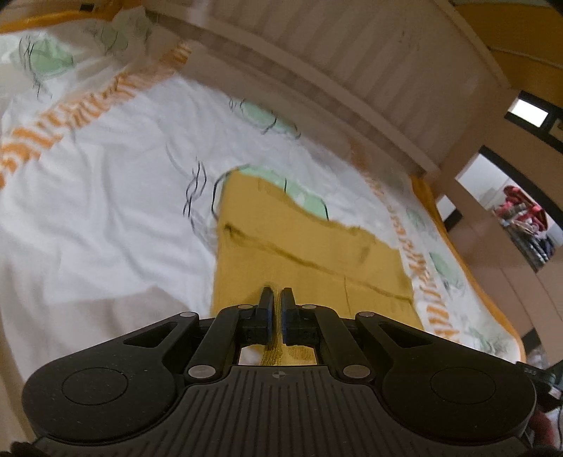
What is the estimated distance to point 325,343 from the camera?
7.7cm

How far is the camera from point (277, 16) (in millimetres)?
834

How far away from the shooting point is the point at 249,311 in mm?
105

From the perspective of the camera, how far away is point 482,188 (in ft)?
4.393

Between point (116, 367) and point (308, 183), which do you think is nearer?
point (116, 367)

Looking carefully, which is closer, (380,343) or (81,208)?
(380,343)

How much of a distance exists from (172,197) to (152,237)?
0.083 meters

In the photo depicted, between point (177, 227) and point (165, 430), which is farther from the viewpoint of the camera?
point (177, 227)

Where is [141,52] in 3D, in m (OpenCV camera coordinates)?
(-0.433, -0.577, 0.591)

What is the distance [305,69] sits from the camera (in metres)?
0.965

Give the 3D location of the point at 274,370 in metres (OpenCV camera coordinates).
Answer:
(-0.001, 0.037, 0.064)

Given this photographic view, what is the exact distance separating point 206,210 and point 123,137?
0.190 metres

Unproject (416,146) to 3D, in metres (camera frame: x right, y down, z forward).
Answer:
(0.718, -0.462, 1.178)

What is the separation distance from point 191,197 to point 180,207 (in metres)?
0.032

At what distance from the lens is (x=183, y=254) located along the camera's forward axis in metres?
0.265

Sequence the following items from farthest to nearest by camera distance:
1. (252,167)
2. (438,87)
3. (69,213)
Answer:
(438,87) > (252,167) > (69,213)

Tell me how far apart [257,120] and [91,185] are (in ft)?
1.943

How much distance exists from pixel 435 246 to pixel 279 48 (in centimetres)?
100.1

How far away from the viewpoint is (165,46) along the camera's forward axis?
72.0 centimetres

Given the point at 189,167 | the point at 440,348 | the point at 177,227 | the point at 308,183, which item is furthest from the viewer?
the point at 308,183

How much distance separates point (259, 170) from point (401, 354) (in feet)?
1.518

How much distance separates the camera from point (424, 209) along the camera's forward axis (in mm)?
1050

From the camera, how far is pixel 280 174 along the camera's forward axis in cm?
54.8
